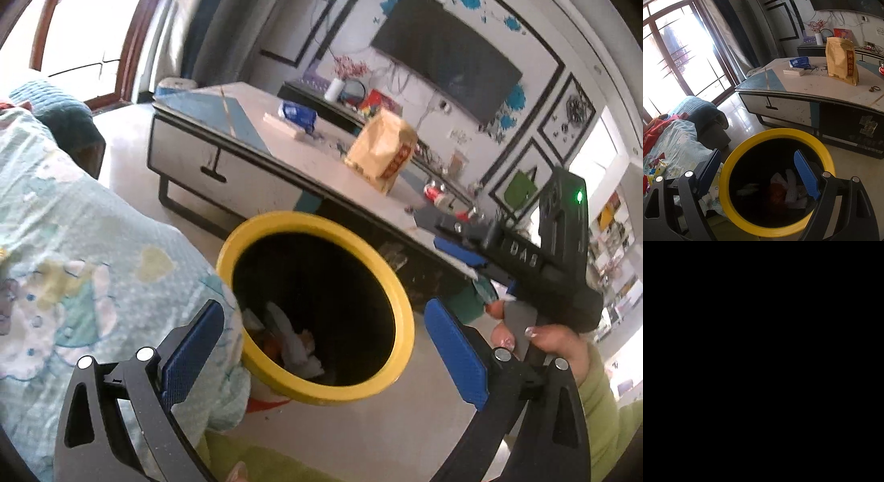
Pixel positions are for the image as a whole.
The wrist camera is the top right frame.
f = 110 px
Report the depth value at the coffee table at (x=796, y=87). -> Roughly 23.7 inches
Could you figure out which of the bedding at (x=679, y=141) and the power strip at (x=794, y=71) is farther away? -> The power strip
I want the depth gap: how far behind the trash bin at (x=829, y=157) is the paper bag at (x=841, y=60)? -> Roughly 8.5 inches
